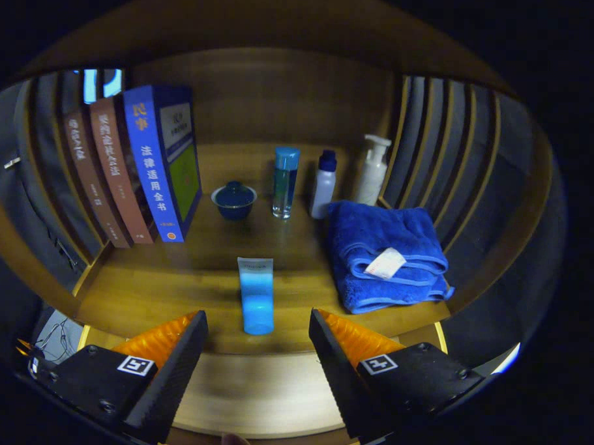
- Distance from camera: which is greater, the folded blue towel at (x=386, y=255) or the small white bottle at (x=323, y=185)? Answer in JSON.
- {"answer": "small white bottle"}
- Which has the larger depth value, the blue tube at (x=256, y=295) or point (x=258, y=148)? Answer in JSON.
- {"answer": "point (x=258, y=148)"}
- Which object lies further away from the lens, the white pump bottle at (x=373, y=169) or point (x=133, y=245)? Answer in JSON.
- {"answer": "white pump bottle at (x=373, y=169)"}
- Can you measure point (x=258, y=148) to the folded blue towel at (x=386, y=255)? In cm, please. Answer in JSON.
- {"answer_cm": 30.6}
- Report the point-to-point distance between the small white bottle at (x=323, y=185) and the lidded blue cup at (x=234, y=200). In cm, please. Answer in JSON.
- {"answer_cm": 14.8}
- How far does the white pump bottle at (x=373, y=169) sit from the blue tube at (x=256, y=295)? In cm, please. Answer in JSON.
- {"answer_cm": 29.3}
